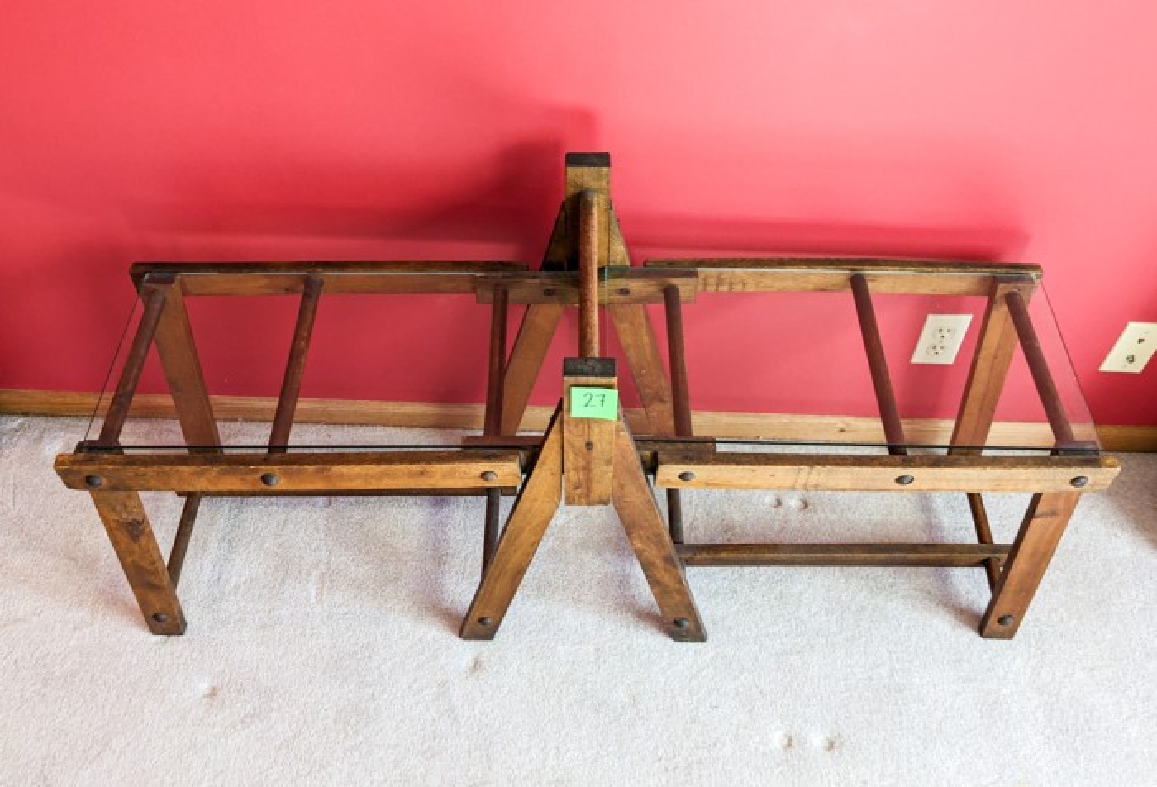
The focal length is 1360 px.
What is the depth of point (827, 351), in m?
1.689
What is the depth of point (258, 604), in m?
1.600
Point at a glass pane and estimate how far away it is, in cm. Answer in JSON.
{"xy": [723, 341], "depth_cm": 168.2}
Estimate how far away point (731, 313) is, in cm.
164.6
